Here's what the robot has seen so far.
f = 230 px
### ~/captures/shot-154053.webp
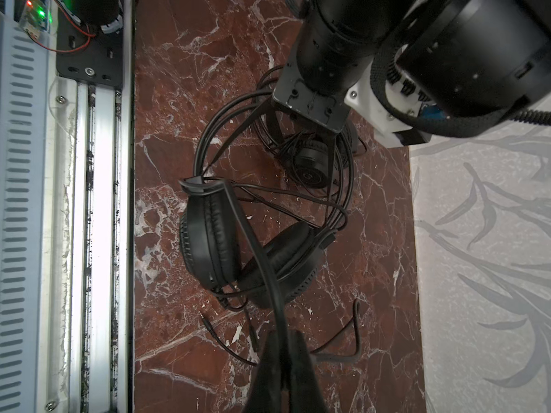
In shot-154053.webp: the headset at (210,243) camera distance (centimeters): 21.5
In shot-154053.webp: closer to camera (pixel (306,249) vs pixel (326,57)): pixel (326,57)
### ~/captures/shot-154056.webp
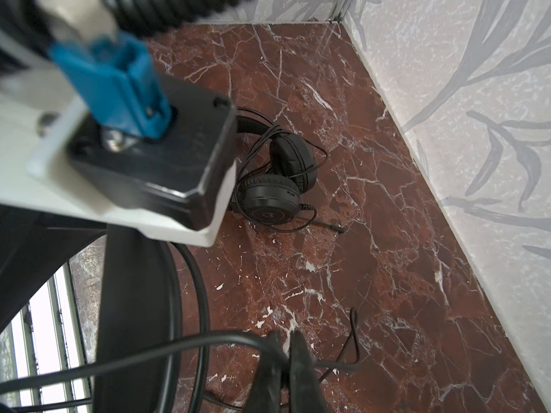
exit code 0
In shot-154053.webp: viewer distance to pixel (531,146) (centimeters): 50.1
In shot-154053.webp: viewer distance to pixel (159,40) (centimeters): 37.8
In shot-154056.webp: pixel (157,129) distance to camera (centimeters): 5.4
